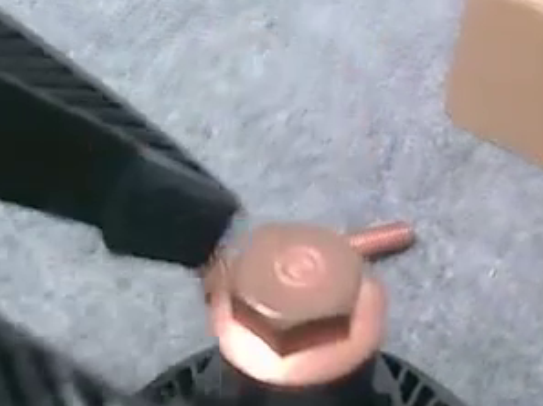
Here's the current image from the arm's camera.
[request] How much distance separates the camera from pixel (x=64, y=42)?
[reply] From the look of it, pixel (x=64, y=42) is 354 millimeters from the camera.
[request] depth check: pixel (x=485, y=44) beyond pixel (x=39, y=85)? Answer yes or no.
[reply] yes
[request] Give me the range from the camera to pixel (x=377, y=366).
[reply] The estimated depth of pixel (x=377, y=366) from the camera is 125 millimeters.
[request] Taking depth into account, what's the distance between pixel (x=64, y=42) and pixel (x=313, y=350)?
[reply] The 3D distance between pixel (x=64, y=42) and pixel (x=313, y=350) comes to 278 millimeters.
[request] Which one's nearer, pixel (x=163, y=127) or pixel (x=313, y=350)?
[reply] Between pixel (x=163, y=127) and pixel (x=313, y=350), the one closer to the camera is pixel (x=313, y=350).
[request] Could you check if pixel (x=127, y=339) is closer to the camera than 520 millimeters? Answer yes or no.
[reply] yes
